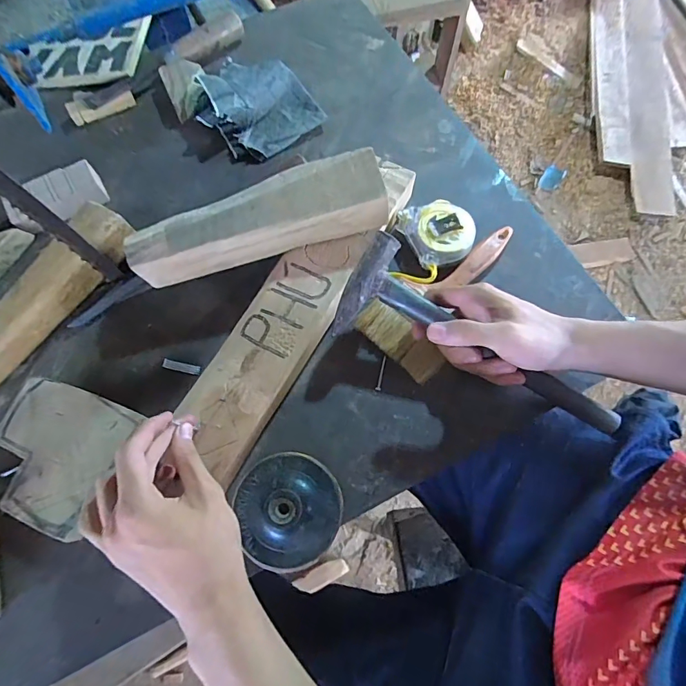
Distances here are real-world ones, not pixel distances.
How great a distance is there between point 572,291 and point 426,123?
0.266 m

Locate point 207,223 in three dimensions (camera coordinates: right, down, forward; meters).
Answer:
(-0.123, -0.108, 0.396)

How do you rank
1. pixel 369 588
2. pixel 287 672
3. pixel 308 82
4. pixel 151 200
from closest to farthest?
pixel 287 672, pixel 151 200, pixel 308 82, pixel 369 588

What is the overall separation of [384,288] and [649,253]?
132.6cm

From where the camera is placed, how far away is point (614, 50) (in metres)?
1.539

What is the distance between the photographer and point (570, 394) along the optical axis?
1.283 feet

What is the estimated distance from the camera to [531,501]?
1.347 ft

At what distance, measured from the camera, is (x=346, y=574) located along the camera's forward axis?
98.6 centimetres

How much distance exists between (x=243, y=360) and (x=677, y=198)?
1.609 metres

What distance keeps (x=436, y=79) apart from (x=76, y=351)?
4.194ft

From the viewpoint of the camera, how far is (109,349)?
427mm

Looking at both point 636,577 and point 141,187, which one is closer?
point 636,577

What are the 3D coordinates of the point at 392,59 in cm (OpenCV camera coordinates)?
(6.6, -37.2, 57.4)

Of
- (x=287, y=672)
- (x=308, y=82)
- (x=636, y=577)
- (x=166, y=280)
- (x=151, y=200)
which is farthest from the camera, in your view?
(x=308, y=82)

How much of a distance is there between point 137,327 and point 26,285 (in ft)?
0.330

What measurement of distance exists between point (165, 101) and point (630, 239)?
136.3cm

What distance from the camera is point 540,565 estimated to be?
1.239 ft

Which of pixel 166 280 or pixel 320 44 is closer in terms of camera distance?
pixel 166 280

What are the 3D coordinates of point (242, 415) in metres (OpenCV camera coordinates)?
(-0.084, 0.061, 0.368)

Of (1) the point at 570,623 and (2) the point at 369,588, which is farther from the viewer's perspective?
(2) the point at 369,588

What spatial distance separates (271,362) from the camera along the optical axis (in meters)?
0.387

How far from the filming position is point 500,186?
0.490m

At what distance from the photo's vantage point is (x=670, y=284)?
1.299m
